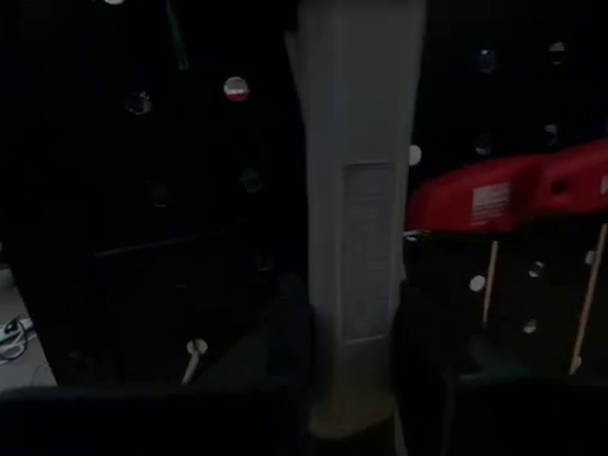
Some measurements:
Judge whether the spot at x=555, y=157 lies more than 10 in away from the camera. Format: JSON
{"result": false}
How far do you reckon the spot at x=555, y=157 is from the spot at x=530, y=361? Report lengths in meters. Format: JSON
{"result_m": 0.125}
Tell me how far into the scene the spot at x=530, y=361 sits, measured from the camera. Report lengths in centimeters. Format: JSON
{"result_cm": 21.3}
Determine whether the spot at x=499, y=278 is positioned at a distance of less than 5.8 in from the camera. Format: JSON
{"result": false}
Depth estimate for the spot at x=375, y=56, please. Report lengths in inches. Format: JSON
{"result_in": 2.7}
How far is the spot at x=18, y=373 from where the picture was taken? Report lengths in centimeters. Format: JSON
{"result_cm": 166.2}
